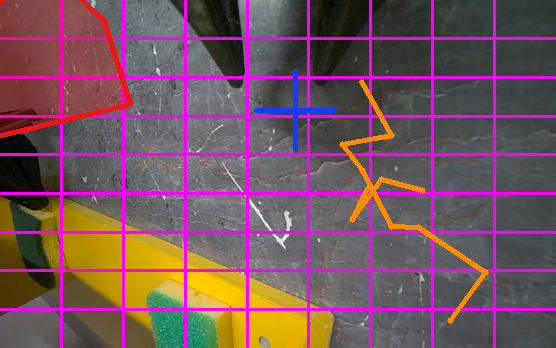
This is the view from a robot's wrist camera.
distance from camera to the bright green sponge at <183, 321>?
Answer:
5.7 in.
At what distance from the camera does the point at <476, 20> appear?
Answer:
2.8 in or so.
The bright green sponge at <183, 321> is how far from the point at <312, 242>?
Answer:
Looks like 4.4 in.
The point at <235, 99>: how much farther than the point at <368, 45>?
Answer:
1.3 in behind.
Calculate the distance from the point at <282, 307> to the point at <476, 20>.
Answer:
Around 6.3 in.
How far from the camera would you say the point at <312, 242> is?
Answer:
Looks like 4.8 in.
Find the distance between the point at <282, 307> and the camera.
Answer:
It's 5.1 in away.
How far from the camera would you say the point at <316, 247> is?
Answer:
It's roughly 4.8 in from the lens.
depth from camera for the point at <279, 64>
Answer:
Looks like 4.1 in.
